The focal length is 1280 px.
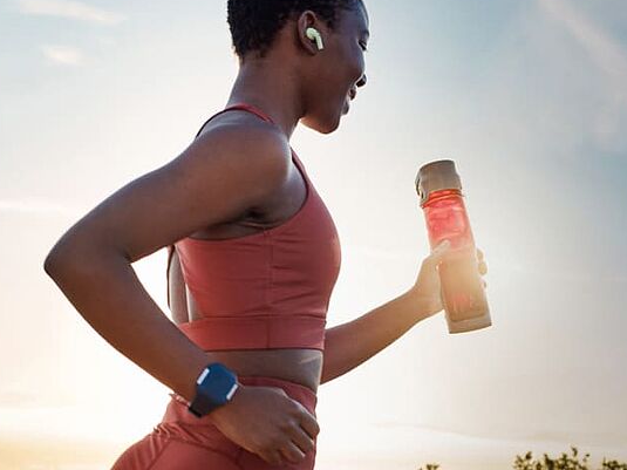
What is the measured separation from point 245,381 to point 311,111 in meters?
0.59

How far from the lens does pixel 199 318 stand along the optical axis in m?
2.39

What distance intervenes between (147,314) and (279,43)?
0.68m

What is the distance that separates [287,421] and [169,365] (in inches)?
9.1

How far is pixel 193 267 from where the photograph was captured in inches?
93.4

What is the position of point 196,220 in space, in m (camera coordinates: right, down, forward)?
(-0.20, -0.02, 2.19)

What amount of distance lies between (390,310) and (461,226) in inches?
10.8

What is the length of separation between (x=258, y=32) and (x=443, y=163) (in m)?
0.84

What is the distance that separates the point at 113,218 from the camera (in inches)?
84.4

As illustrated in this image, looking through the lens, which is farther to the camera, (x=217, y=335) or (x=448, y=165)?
(x=448, y=165)

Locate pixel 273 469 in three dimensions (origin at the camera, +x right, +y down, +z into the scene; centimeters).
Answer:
(-7, 42, 229)

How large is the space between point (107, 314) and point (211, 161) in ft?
1.05

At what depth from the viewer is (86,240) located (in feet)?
6.97

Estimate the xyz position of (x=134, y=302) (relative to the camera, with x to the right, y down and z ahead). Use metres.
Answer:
(-0.31, 0.12, 2.16)

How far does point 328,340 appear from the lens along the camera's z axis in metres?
3.06

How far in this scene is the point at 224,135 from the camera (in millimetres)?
2256

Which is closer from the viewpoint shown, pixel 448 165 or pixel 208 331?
pixel 208 331

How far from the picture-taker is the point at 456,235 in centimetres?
316

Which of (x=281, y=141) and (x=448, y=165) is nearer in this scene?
(x=281, y=141)

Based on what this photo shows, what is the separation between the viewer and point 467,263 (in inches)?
124

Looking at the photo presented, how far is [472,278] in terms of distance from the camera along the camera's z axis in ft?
10.3
